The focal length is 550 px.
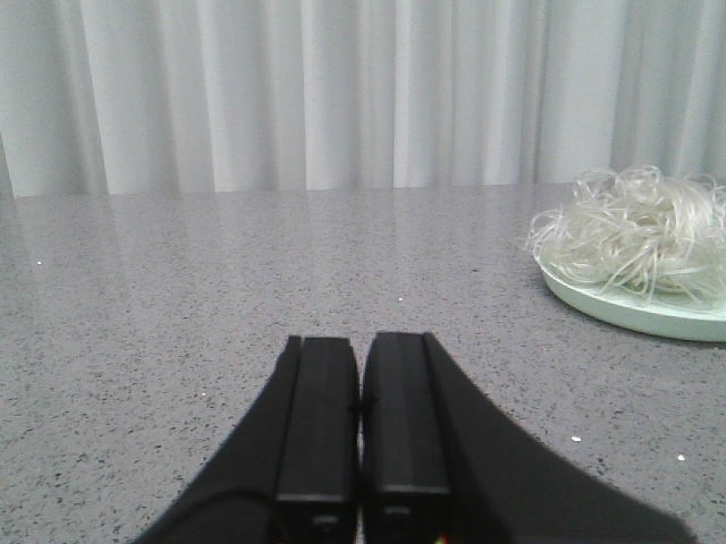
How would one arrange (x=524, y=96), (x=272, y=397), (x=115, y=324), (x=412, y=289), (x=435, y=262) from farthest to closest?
(x=524, y=96) > (x=435, y=262) > (x=412, y=289) > (x=115, y=324) > (x=272, y=397)

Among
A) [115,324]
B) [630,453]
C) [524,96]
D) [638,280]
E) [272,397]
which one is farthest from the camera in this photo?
[524,96]

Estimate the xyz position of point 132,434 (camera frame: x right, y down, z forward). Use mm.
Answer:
(-114, 92, 275)

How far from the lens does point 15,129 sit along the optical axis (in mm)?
771

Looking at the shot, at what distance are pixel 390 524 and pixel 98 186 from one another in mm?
858

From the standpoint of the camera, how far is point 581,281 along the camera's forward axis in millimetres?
387

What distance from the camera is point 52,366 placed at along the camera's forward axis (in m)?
0.34

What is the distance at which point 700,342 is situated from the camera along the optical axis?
0.34 metres

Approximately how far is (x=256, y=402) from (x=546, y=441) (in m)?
0.21

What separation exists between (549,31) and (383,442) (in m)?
0.78

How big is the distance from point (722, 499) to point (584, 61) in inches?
25.51

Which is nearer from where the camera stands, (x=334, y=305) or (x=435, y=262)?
(x=334, y=305)

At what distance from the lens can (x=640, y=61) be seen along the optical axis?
2.495 ft

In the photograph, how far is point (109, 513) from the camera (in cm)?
22.6

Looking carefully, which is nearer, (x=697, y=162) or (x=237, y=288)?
(x=237, y=288)

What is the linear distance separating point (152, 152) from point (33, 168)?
167mm

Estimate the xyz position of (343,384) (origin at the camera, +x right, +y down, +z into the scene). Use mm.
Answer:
(-4, 24, 97)

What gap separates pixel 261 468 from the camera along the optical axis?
0.242ft

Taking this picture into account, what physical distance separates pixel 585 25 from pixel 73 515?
2.505 feet

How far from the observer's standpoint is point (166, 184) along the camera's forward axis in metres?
0.82

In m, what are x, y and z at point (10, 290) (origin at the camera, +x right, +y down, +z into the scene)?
(-0.292, 0.036, 0.464)

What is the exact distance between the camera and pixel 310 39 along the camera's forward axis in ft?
2.40

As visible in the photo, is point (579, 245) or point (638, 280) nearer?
point (638, 280)
